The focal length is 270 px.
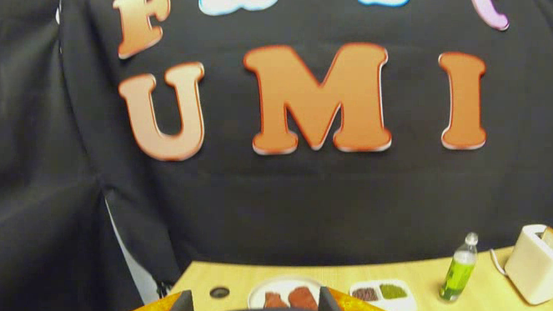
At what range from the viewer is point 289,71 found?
2.055 ft

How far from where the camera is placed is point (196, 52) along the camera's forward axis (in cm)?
67.3

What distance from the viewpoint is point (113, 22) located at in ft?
2.301

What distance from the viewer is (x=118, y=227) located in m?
0.894

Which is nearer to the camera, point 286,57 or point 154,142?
point 286,57

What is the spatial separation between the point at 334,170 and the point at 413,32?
47.5cm

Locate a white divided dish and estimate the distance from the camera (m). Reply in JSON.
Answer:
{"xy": [384, 294], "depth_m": 0.534}

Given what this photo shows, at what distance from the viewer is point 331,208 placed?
0.695 meters

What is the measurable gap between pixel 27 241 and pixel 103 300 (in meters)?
0.468

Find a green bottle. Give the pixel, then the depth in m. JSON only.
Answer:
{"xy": [459, 268], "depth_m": 0.437}

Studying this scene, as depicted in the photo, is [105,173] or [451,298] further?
[105,173]

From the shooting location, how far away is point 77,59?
73.5cm

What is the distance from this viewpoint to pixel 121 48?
2.349ft

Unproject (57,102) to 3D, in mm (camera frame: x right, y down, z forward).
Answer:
(-754, -244, 690)

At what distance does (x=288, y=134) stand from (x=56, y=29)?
1045 millimetres

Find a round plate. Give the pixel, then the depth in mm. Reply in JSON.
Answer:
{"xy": [284, 294], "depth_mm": 605}

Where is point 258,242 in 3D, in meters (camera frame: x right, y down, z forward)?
(-0.050, 0.299, 0.769)

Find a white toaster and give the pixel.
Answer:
(540,263)

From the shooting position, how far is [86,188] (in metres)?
0.771

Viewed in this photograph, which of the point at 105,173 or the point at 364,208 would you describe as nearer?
the point at 364,208

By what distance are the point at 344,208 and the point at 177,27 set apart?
75.9 centimetres
